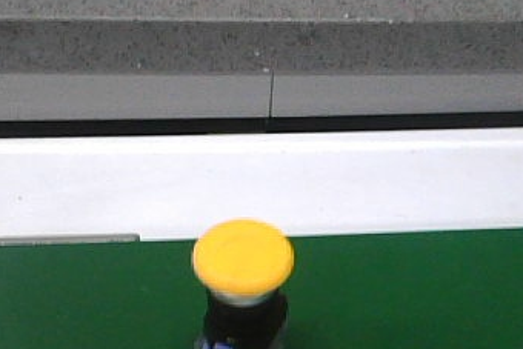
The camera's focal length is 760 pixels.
Side to side, the width of the yellow button seen at (x=245, y=255) is about 3.9 cm.
The camera is separated from the yellow button seen at (x=245, y=255) by 29.3 cm.
